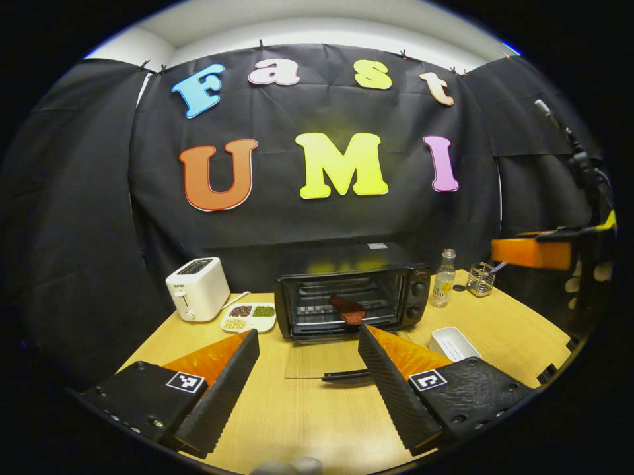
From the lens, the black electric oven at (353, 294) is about 54.4 cm away.
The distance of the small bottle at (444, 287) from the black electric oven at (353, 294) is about 25.2 cm.
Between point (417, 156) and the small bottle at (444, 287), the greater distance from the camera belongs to point (417, 156).
